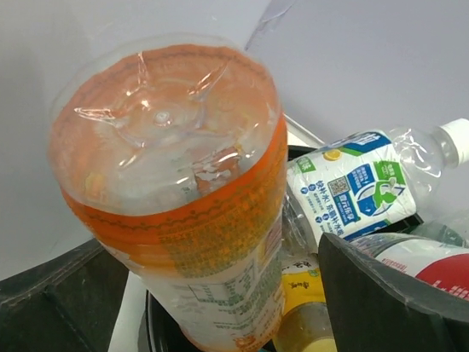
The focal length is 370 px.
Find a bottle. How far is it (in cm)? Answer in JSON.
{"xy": [361, 183], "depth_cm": 22.1}
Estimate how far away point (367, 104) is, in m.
0.604
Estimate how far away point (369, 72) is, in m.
0.563
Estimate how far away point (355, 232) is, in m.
0.230
